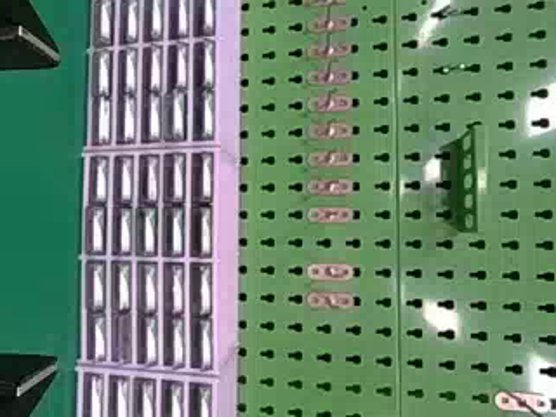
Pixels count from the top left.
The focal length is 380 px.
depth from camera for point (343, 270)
663 mm
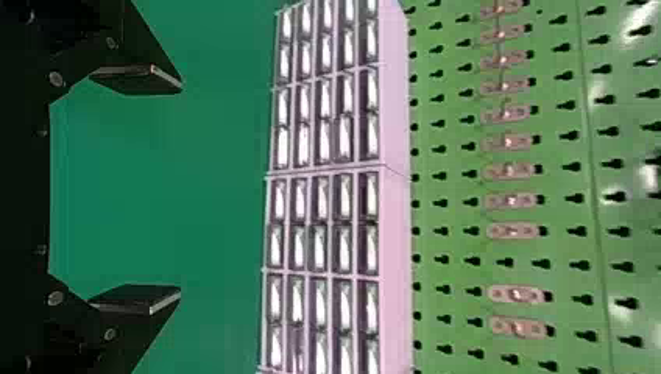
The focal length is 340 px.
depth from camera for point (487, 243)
556 mm
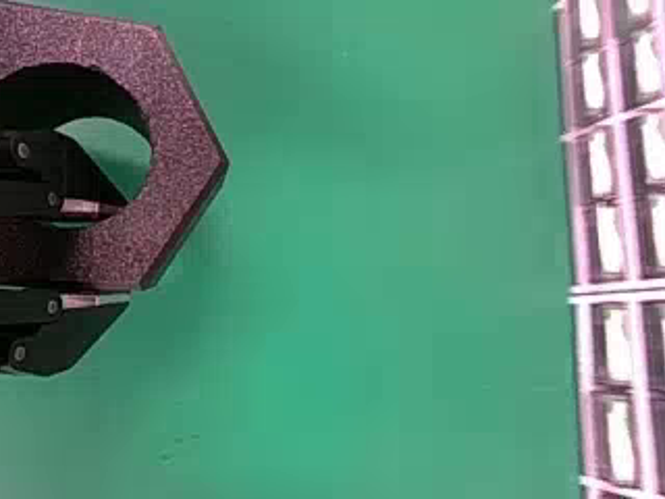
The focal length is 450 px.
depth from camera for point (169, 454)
215 mm
